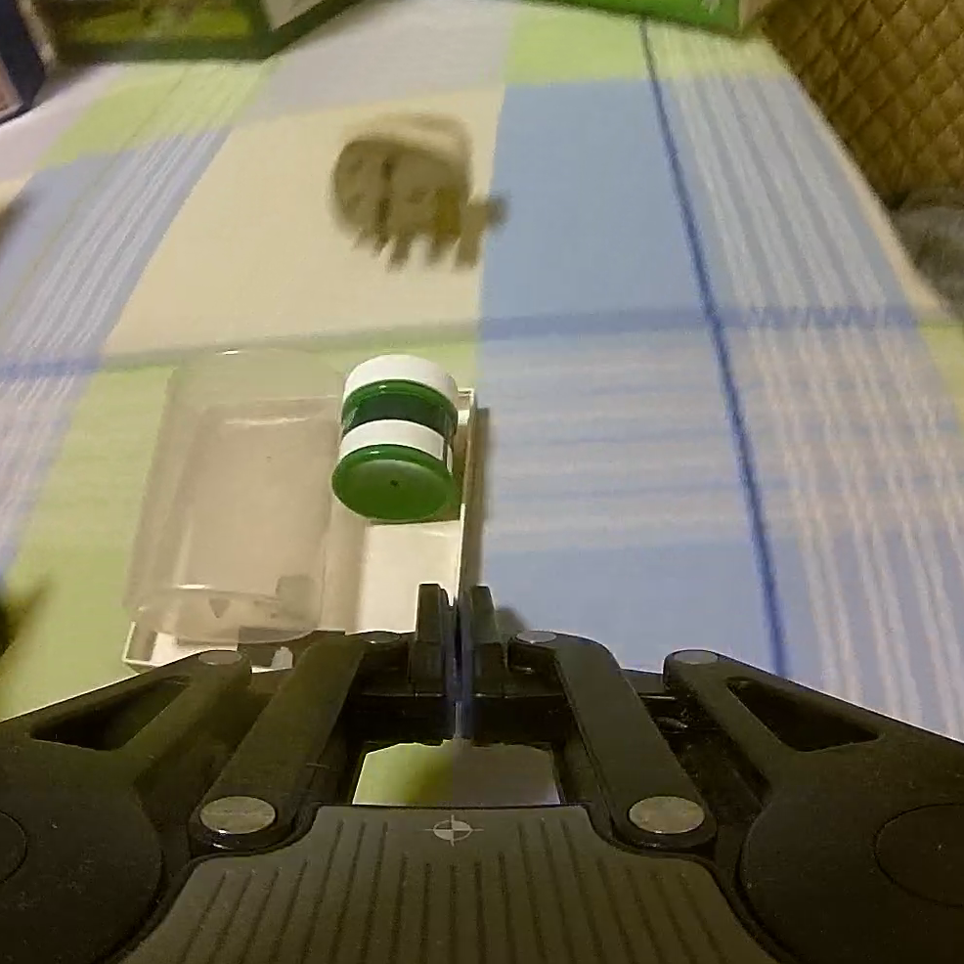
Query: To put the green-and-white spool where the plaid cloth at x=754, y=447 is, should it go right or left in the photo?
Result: Right
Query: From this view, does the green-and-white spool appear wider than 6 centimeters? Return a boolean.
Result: False
